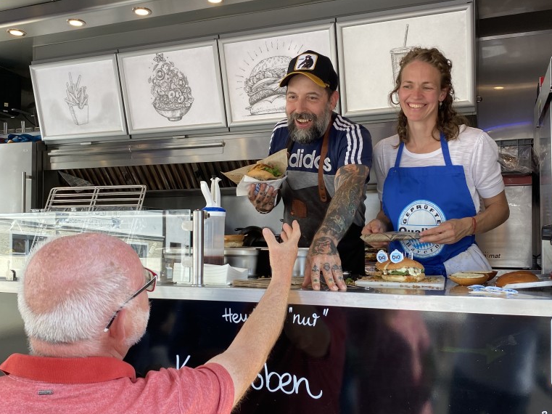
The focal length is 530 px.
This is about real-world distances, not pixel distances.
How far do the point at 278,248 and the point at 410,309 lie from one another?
1.46 ft

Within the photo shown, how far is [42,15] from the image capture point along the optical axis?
13.0 feet

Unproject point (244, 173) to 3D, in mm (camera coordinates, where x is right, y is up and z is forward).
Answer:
(-139, 147, 2334)

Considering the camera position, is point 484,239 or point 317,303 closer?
point 317,303

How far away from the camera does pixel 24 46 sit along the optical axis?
5.23 meters

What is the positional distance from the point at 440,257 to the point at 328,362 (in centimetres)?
101

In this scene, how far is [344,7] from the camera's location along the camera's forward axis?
399 centimetres

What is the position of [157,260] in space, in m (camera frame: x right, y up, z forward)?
(-0.47, -0.21, 2.12)

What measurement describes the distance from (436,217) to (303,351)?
3.69ft

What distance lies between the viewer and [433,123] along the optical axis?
2535mm

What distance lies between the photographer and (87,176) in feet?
17.0

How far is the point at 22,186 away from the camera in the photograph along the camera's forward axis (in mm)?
5033

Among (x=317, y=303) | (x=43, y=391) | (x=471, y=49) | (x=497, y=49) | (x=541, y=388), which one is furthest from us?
(x=497, y=49)

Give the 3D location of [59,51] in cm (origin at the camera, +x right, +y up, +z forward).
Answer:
(-198, 142, 491)

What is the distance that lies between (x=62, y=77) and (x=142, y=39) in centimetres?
91

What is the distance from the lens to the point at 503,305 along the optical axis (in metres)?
1.52

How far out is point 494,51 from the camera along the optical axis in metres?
4.52

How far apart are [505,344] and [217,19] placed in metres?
3.62

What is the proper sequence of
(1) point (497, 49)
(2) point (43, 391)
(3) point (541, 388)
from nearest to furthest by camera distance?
(2) point (43, 391) → (3) point (541, 388) → (1) point (497, 49)

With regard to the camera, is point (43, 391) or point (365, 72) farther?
point (365, 72)

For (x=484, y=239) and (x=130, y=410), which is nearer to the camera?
(x=130, y=410)

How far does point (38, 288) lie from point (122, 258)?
178 millimetres

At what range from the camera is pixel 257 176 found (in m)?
2.27
